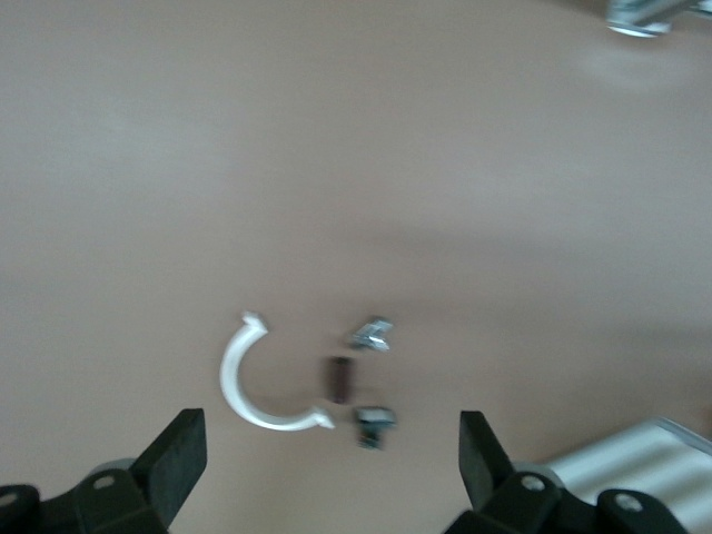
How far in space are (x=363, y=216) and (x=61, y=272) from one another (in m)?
0.390

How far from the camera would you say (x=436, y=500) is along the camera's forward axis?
0.701 metres

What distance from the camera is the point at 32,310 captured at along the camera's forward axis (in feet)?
1.767

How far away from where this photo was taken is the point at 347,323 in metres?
0.616

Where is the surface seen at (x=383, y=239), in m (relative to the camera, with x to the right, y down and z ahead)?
(0.033, -0.045, 0.602)

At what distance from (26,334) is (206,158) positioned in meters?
0.320

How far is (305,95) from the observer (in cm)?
54.6

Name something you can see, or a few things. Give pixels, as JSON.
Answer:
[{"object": "white half-ring", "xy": [230, 376]}]

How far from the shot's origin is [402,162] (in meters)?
0.586

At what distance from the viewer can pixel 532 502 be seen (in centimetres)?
9.8

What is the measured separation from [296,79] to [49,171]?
318 millimetres

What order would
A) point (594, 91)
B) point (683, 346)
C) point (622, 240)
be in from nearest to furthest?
point (594, 91) → point (622, 240) → point (683, 346)

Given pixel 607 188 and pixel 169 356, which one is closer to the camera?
pixel 169 356

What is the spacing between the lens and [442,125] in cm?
58.6

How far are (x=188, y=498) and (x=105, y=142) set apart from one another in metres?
0.502

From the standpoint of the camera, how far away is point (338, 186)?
57.7cm

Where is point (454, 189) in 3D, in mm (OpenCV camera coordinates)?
(133, -116, 607)

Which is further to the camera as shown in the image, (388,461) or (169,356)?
(388,461)
